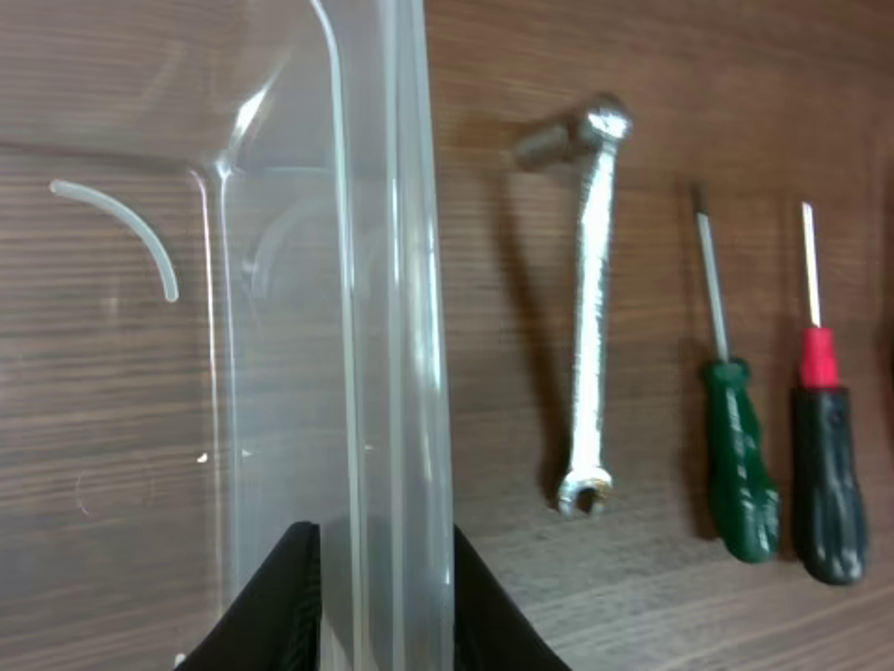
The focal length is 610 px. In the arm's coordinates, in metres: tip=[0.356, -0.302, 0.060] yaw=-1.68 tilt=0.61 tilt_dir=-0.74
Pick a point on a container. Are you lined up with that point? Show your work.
Container: at (112, 310)
Spot straight below the gripper: (275, 466)
Error right in the image ≈ -0.041 m
Error up in the image ≈ 0.041 m
Image right, in the arm's axes = (cos(yaw), sin(yaw)) = (cos(-1.68), sin(-1.68)) = (-0.109, -0.994)
Image up, in the arm's axes = (-sin(yaw), cos(yaw)) = (0.994, -0.109)
Move = error right × image right + error up × image up = -0.041 × (-0.109, -0.994) + 0.041 × (0.994, -0.109) = (0.045, 0.036) m
Target = tip + move = (0.356, -0.302) + (0.045, 0.036) = (0.401, -0.266) m
Distance to move = √(0.045² + 0.036²) = 0.058 m
Lined up (within 0.02 m)? 0.058 ≥ 0.02, so no
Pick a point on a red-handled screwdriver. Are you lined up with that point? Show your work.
Red-handled screwdriver: at (829, 504)
Spot straight below the gripper: (275, 466)
Error right in the image ≈ 0.203 m
Error up in the image ≈ -0.023 m
Image right, in the arm's axes = (cos(yaw), sin(yaw)) = (cos(-1.68), sin(-1.68)) = (-0.109, -0.994)
Image up, in the arm's axes = (-sin(yaw), cos(yaw)) = (0.994, -0.109)
Move = error right × image right + error up × image up = 0.203 × (-0.109, -0.994) + (-0.023) × (0.994, -0.109) = (-0.045, -0.199) m
Target = tip + move = (0.356, -0.302) + (-0.045, -0.199) = (0.311, -0.501) m
Distance to move = √((-0.045)² + (-0.199)²) = 0.204 m
Lined up (within 0.02 m)? 0.204 ≥ 0.02, so no
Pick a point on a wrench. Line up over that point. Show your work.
Wrench: at (576, 140)
Spot straight below the gripper: (275, 466)
Error right in the image ≈ 0.079 m
Error up in the image ≈ 0.092 m
Image right, in the arm's axes = (cos(yaw), sin(yaw)) = (cos(-1.68), sin(-1.68)) = (-0.109, -0.994)
Image up, in the arm's axes = (-sin(yaw), cos(yaw)) = (0.994, -0.109)
Move = error right × image right + error up × image up = 0.079 × (-0.109, -0.994) + 0.092 × (0.994, -0.109) = (0.083, -0.089) m
Target = tip + move = (0.356, -0.302) + (0.083, -0.089) = (0.439, -0.391) m
Distance to move = √(0.083² + (-0.089)²) = 0.122 m
Lined up to begin with (within 0.02 m)? 0.122 ≥ 0.02, so no
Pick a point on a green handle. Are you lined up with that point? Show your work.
Green handle: at (745, 504)
Spot straight below the gripper: (275, 466)
Error right in the image ≈ 0.158 m
Error up in the image ≈ -0.020 m
Image right, in the arm's axes = (cos(yaw), sin(yaw)) = (cos(-1.68), sin(-1.68)) = (-0.109, -0.994)
Image up, in the arm's axes = (-sin(yaw), cos(yaw)) = (0.994, -0.109)
Move = error right × image right + error up × image up = 0.158 × (-0.109, -0.994) + (-0.020) × (0.994, -0.109) = (-0.037, -0.155) m
Target = tip + move = (0.356, -0.302) + (-0.037, -0.155) = (0.319, -0.457) m
Distance to move = √((-0.037)² + (-0.155)²) = 0.159 m
Lined up (within 0.02 m)? 0.159 ≥ 0.02, so no
